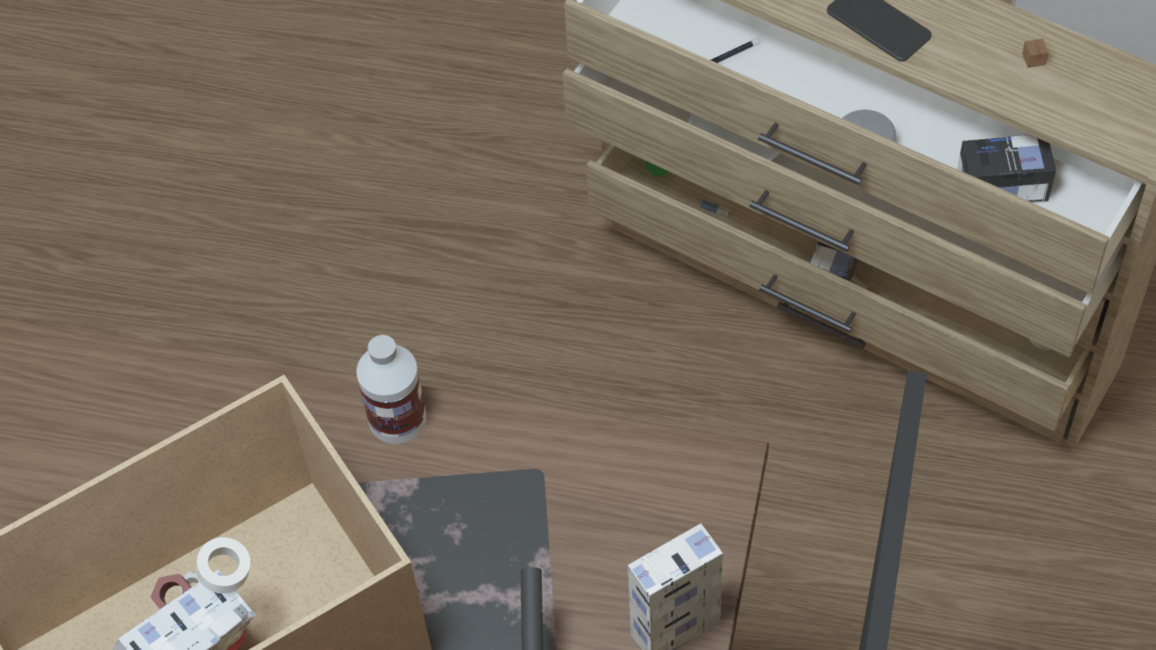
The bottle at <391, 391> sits 2.29 m from the camera.
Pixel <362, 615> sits 2.08 m from the camera.
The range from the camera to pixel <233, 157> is 3.75 m.
